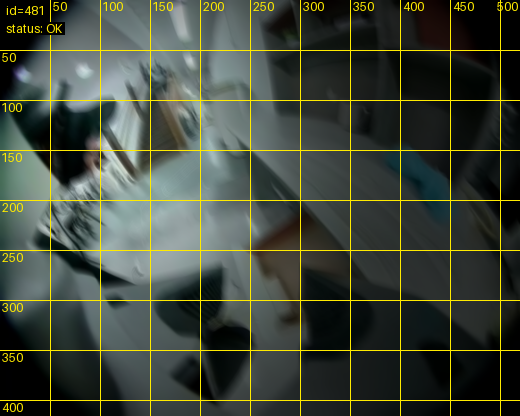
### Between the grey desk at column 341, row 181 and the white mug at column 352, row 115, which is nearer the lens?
The grey desk, by the look of it.

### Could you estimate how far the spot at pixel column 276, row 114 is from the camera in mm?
Close to 668 millimetres.

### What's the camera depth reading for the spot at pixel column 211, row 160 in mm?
About 1468 millimetres from the camera.

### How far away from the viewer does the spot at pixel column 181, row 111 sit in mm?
Maybe 2666 millimetres.

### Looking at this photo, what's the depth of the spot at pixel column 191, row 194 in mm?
It's about 1016 millimetres away.

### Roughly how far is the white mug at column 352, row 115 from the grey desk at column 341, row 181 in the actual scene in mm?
Estimated: 346 millimetres.

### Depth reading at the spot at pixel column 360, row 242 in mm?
104 millimetres.

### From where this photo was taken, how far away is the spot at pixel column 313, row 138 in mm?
The depth is 301 millimetres.

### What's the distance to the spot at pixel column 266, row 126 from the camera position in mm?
Approximately 458 millimetres.

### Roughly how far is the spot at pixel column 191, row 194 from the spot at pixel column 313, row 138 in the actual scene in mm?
The distance is about 1064 millimetres.

